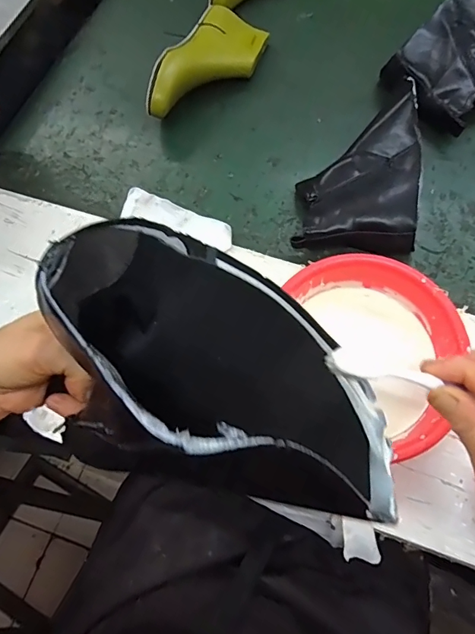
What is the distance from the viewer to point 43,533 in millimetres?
1162

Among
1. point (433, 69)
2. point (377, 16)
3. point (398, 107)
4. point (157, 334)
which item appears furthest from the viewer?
point (377, 16)

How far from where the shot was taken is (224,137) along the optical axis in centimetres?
63.3

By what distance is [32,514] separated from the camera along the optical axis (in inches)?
46.18

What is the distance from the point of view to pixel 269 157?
0.612 meters

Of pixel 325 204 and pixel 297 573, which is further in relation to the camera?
pixel 325 204

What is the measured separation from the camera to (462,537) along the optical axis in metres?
0.414

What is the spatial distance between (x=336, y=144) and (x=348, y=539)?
496mm

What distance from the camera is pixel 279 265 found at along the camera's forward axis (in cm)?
51.1

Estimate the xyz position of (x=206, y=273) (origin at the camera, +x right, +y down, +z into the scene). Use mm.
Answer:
(-17, -25, 246)

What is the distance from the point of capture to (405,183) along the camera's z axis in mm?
508

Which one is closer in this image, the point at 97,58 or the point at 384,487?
the point at 384,487

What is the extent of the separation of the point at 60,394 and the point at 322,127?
0.518 metres

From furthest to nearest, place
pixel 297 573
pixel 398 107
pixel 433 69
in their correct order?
pixel 433 69
pixel 398 107
pixel 297 573

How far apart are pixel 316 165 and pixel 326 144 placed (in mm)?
39

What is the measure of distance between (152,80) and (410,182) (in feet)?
1.227

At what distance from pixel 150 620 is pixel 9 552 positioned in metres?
0.915

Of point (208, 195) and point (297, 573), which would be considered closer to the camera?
point (297, 573)

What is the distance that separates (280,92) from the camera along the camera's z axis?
655 millimetres

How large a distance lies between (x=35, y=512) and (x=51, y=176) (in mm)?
919

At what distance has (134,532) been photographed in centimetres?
48.4

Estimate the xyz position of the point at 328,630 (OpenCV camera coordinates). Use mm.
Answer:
(89, 303, 438)

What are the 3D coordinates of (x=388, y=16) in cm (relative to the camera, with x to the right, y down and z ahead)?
(25.2, -50.3, 67.7)
